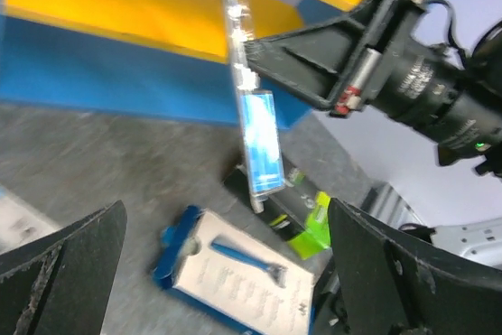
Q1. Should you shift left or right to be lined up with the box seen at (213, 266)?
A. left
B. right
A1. A

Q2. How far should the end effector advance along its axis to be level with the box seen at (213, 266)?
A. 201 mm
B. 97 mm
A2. B

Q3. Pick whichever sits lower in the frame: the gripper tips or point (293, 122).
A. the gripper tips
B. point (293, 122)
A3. A

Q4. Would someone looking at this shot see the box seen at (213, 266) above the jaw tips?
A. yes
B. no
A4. B

